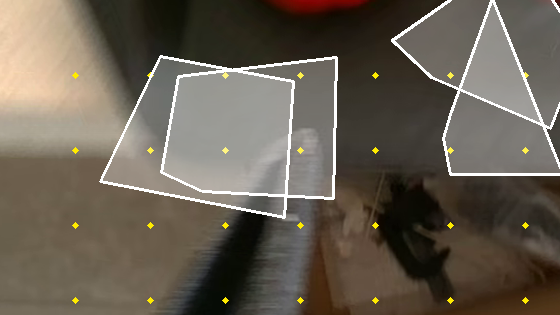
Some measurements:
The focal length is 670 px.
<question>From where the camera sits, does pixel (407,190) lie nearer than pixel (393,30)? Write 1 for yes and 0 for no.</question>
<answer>0</answer>
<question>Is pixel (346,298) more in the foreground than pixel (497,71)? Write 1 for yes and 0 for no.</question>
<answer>0</answer>
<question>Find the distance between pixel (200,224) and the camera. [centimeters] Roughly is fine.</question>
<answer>About 121 centimeters</answer>
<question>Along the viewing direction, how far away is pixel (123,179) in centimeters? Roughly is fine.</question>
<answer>About 127 centimeters</answer>
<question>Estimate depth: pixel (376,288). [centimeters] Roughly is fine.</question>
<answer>About 111 centimeters</answer>
